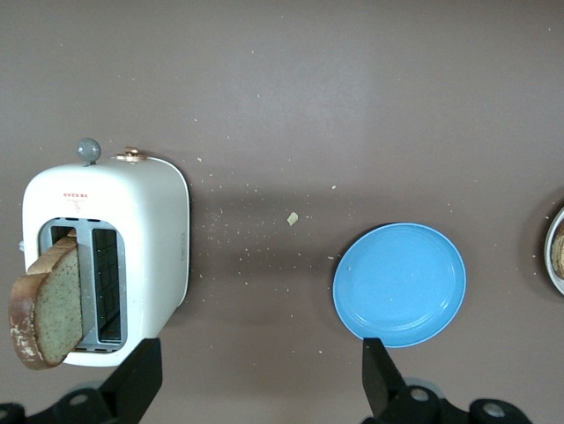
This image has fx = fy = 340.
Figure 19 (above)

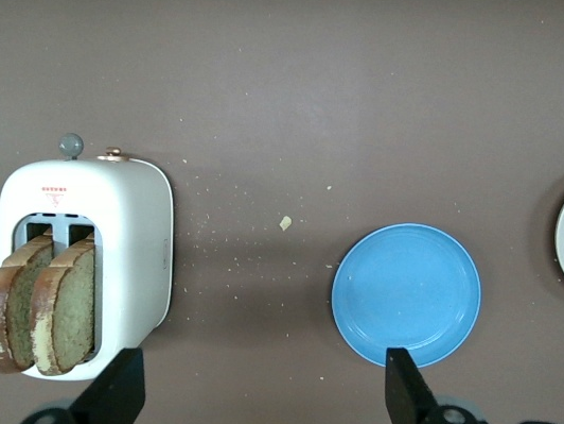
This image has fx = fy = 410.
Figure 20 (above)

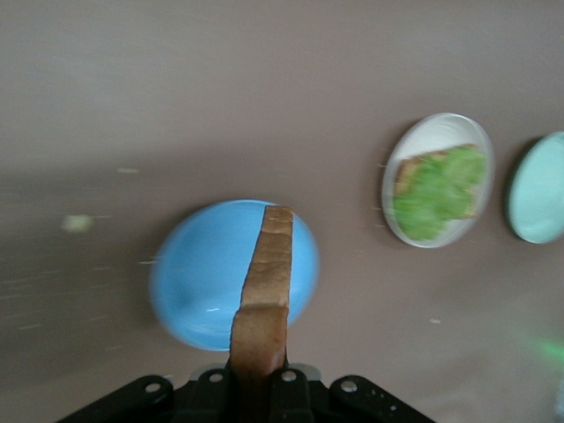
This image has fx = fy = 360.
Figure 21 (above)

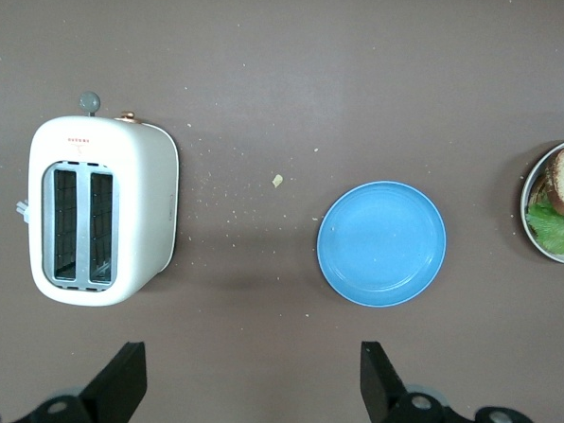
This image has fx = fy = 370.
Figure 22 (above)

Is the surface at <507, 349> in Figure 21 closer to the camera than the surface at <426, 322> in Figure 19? No.
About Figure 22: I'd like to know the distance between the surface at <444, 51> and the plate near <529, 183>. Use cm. Approximately 23.6cm.
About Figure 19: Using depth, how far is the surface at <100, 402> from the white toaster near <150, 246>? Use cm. Approximately 27.3cm.
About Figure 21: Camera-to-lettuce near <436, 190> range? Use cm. Approximately 53.5cm.
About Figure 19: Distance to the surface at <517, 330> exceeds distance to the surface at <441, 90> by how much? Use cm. Approximately 7.8cm.
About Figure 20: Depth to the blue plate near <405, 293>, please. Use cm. Approximately 55.6cm.
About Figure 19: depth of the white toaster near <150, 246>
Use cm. Approximately 36.0cm.
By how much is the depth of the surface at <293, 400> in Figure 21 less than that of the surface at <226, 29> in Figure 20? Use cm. 42.7cm.
